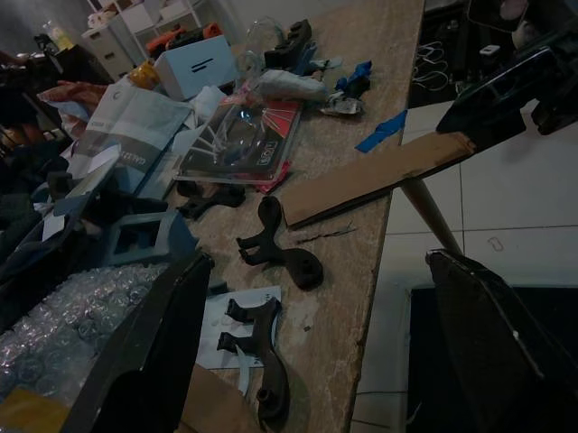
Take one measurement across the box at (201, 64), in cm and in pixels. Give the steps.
Real size: about 11.6 cm
Opposite edges: (161, 81), (232, 53)
Size in the image = sqrt((232 - 161)^2 + (81 - 53)^2) = 76 px
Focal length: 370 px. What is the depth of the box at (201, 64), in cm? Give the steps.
Depth = focal length * real size / size in the image = 370 * 11.6 / 76 = 56.5 cm
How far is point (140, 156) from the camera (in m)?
0.447
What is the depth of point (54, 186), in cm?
43.4
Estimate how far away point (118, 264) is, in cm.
28.4
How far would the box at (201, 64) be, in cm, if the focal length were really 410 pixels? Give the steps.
Depth = focal length * real size / size in the image = 410 * 11.6 / 76 = 62.6 cm
